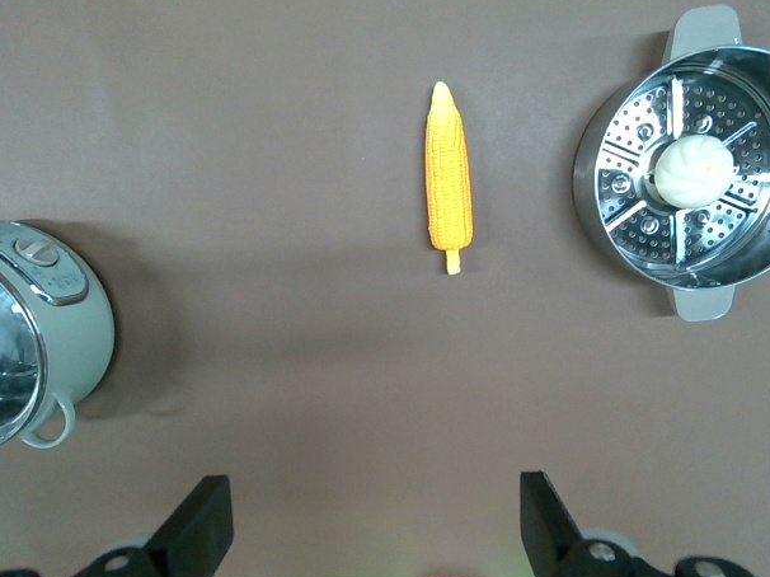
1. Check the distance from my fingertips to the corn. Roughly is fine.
~17 in
